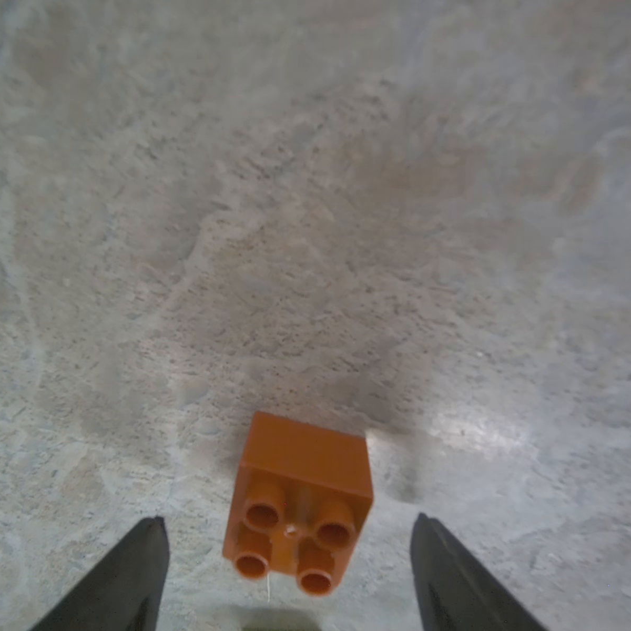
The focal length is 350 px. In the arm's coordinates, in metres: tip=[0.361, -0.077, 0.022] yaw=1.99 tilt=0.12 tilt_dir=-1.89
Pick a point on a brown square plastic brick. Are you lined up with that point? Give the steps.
Brown square plastic brick: at (306, 476)
Spot straight below the gripper: (291, 530)
Offset right in the picture ≈ 0.004 m
Offset up in the picture ≈ 0.024 m
Picture right, in the arm's axes = (cos(yaw), sin(yaw)) = (cos(1.99), sin(1.99)) = (-0.407, 0.913)
Picture up, in the arm's axes = (-sin(yaw), cos(yaw)) = (-0.913, -0.407)
Move = offset right × picture right + offset up × picture up = 0.004 × (-0.407, 0.913) + 0.024 × (-0.913, -0.407) = (-0.024, -0.006) m
Target = tip + move = (0.361, -0.077) + (-0.024, -0.006) = (0.337, -0.083) m
Length of the move = √((-0.024)² + (-0.006)²) = 0.025 m
Lined up (within 0.02 m)? 0.025 ≥ 0.02, so no
